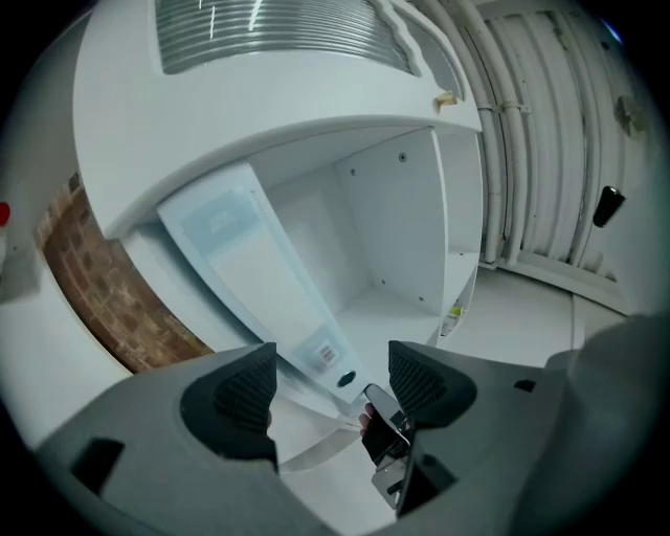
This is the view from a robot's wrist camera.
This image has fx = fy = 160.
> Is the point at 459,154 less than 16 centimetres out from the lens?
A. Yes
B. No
B
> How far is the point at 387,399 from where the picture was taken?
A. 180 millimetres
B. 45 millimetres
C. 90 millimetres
A
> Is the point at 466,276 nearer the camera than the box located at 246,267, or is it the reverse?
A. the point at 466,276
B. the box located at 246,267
B
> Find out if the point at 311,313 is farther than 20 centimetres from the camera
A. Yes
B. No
B
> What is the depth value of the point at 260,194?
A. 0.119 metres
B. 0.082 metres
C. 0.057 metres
B
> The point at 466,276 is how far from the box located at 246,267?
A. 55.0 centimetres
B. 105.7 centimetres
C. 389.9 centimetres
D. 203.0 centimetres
A
